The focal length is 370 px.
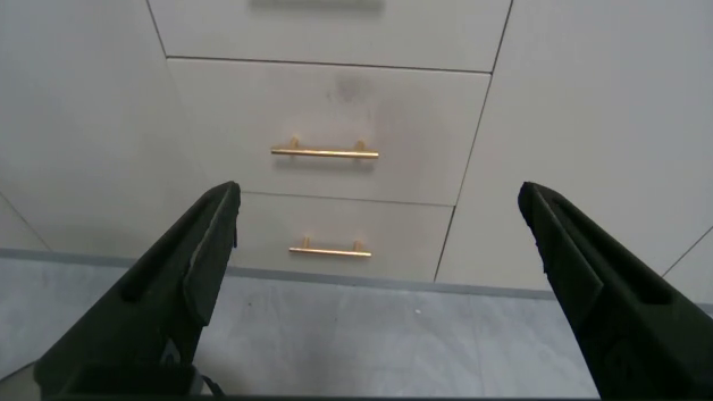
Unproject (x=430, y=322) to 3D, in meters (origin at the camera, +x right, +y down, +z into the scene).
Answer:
(0.144, 0.237, 0.726)

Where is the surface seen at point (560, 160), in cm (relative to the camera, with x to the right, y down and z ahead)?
(28.7, -5.6, 52.3)

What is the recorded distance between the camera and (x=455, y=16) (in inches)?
15.58

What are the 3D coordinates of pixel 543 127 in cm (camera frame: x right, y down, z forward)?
(24.5, -9.5, 48.7)

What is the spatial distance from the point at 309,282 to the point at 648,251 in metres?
0.63

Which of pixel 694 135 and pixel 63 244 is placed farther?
pixel 63 244

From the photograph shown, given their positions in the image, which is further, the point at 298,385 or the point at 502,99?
the point at 298,385

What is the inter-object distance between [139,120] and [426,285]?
59.7 centimetres

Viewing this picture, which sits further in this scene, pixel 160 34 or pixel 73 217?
pixel 73 217

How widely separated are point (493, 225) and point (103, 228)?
74.5 centimetres

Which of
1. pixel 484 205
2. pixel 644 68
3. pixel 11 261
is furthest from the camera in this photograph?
pixel 11 261

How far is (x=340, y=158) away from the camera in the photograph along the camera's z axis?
548mm

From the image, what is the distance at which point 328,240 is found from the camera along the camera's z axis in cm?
68.7

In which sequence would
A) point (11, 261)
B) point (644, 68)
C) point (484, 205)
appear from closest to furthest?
point (644, 68) → point (484, 205) → point (11, 261)

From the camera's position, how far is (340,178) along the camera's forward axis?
0.58 meters

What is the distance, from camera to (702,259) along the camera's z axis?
2.147 ft

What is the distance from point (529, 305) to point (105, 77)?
0.82 metres

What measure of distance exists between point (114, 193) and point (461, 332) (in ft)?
2.26

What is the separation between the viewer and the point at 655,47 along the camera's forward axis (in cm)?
40.4

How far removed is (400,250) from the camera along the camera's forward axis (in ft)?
2.28

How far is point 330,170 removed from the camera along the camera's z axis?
56.7 centimetres

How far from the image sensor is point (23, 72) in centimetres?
49.4

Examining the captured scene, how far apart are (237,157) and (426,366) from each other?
1.604ft
